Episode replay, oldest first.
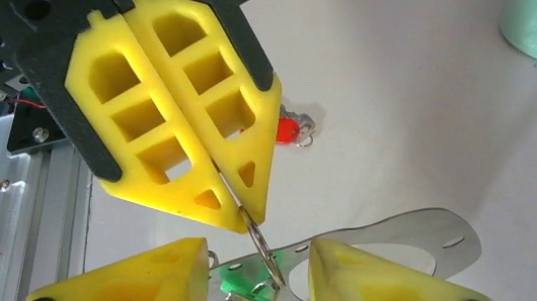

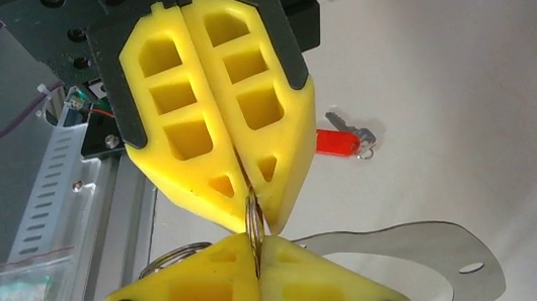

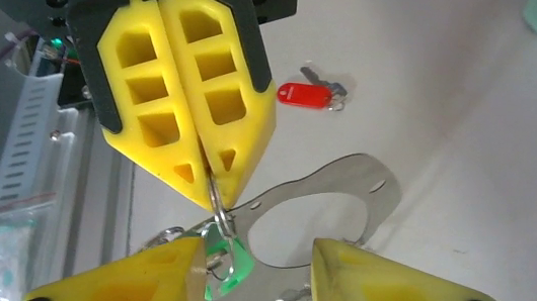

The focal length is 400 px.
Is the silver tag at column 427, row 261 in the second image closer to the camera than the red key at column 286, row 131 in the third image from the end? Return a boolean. true
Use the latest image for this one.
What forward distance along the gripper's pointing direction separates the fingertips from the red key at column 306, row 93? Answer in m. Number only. 0.246
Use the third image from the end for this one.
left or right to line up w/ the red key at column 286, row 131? right
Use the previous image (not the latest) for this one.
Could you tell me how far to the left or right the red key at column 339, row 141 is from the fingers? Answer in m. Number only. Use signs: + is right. 0.066
